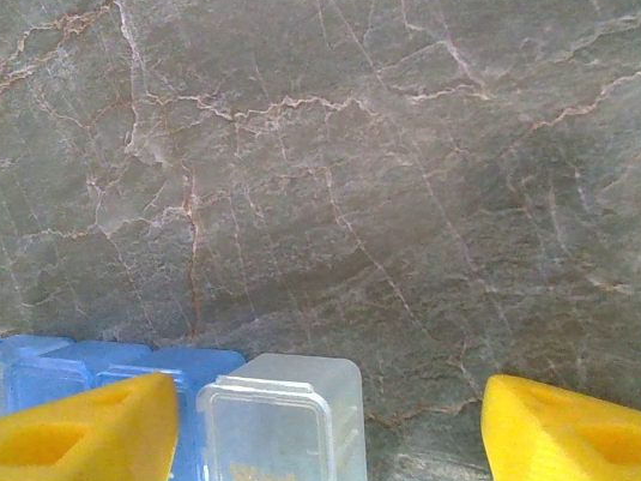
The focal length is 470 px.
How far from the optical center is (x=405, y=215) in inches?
3.82

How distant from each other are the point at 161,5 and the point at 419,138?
7.5 centimetres

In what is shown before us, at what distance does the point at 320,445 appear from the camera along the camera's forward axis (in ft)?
0.280

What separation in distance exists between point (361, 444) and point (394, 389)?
0.014 meters

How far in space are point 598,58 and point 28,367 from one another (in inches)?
5.45

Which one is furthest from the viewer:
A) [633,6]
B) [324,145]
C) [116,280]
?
[116,280]

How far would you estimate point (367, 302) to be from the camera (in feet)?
0.336

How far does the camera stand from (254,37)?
106mm

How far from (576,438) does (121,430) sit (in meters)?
0.067

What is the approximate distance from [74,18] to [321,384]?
0.118m

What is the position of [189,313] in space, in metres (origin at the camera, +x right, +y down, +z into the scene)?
(-0.034, 0.019, 0.122)

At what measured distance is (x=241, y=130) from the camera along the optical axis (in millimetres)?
110

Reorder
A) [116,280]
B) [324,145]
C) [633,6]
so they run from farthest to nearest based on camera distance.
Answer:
[116,280] > [324,145] > [633,6]

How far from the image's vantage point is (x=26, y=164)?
14.1 cm

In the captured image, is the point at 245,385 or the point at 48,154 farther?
the point at 48,154

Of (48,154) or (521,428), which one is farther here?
(48,154)

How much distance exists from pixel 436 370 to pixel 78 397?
6.7 cm

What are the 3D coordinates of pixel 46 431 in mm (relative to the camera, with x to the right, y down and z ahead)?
(-41, 29, 72)

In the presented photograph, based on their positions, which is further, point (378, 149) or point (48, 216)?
point (48, 216)

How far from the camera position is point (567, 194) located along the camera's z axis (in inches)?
3.33

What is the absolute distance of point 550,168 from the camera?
0.085 meters

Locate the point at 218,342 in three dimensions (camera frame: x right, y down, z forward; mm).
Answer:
(-26, 25, 119)

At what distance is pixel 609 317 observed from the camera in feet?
0.276
